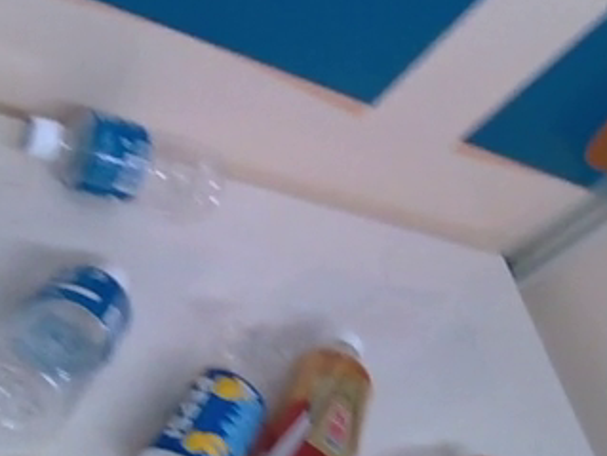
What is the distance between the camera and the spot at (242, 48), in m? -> 0.598 meters
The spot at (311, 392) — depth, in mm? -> 534 millimeters
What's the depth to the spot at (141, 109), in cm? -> 62.3 centimeters
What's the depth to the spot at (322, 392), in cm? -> 53.5 centimeters
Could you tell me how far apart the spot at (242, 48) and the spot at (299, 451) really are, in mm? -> 313 millimeters
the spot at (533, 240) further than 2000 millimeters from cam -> nope
